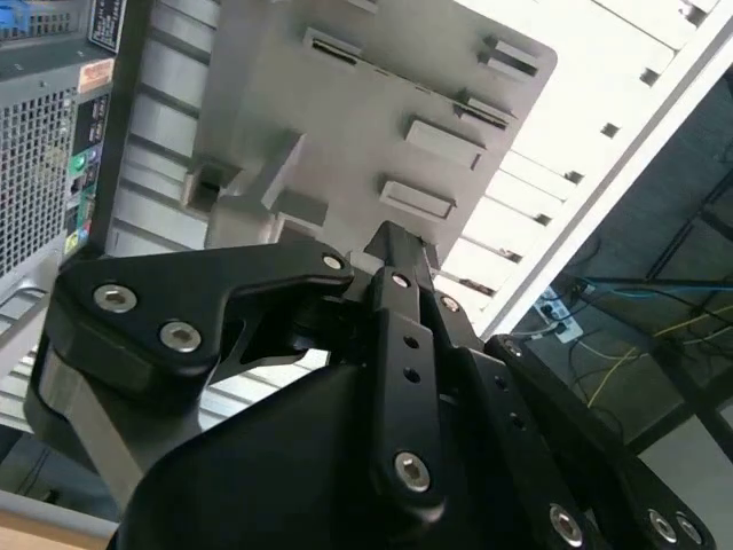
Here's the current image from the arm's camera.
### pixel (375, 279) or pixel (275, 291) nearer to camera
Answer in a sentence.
Of pixel (375, 279) and pixel (275, 291), nearest the camera position is pixel (275, 291).

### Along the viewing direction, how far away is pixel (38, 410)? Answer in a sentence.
Pixel (38, 410) appears at a camera distance of 8.3 cm.

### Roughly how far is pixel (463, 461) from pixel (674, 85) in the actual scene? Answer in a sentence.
The straight-line distance between pixel (463, 461) and pixel (674, 85) is 33.9 cm.

